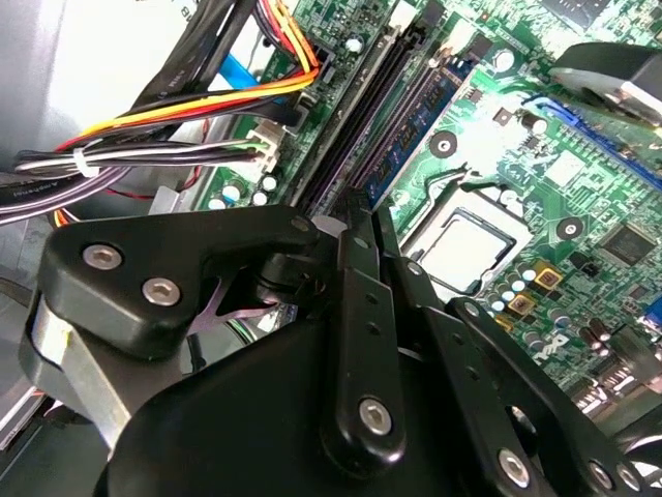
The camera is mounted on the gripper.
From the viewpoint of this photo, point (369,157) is 176mm away.
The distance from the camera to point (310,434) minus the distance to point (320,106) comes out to -106mm.
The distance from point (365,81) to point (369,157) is 43mm.
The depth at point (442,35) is 149mm.
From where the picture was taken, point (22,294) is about 145mm away.
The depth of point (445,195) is 186mm.
